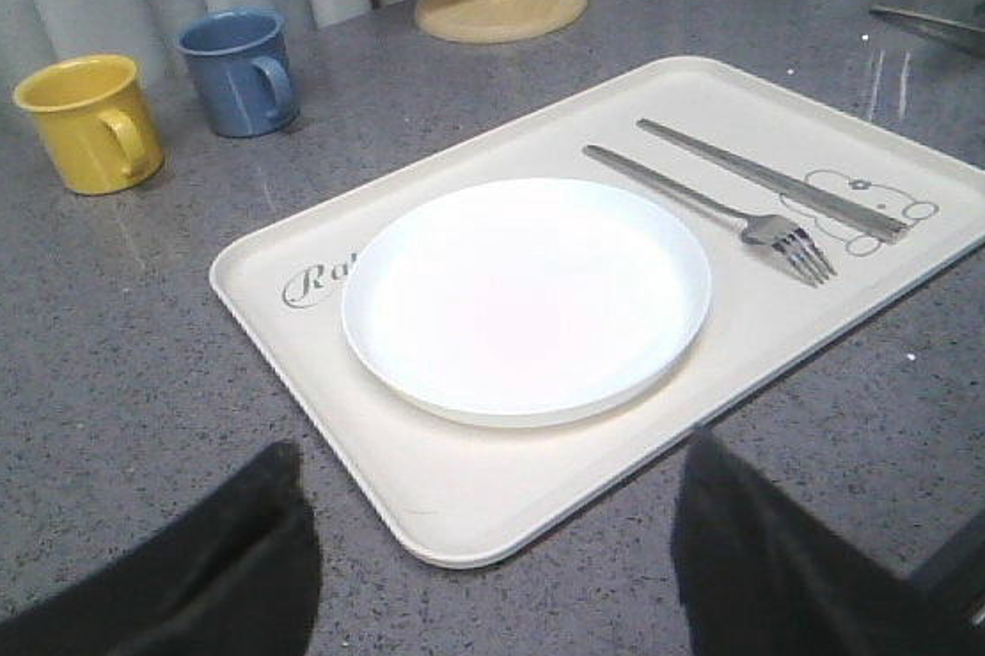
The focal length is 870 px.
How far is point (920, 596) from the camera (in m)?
0.078
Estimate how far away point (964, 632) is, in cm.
7.3
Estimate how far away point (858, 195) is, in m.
0.494
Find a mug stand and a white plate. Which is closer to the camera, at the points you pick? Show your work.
Mug stand: pixel (499, 0), depth ~ 75.9 cm
White plate: pixel (515, 302), depth ~ 44.9 cm
Comparison: 44.9 < 75.9
Answer: white plate
